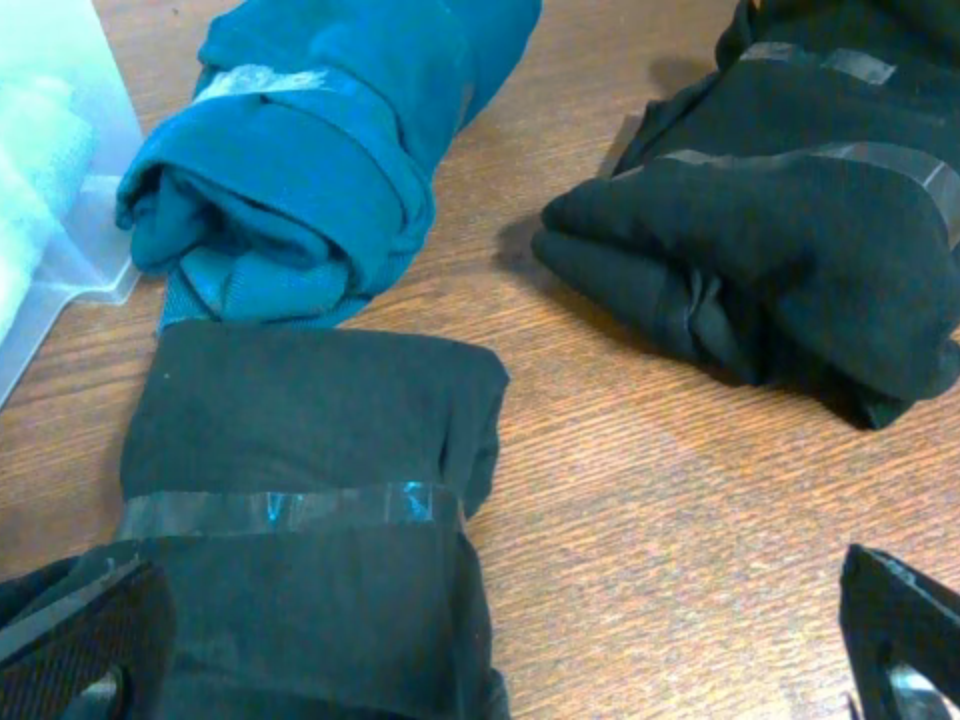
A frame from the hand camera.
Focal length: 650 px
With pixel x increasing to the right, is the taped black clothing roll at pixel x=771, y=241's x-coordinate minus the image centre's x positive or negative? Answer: positive
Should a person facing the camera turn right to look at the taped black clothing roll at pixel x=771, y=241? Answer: no
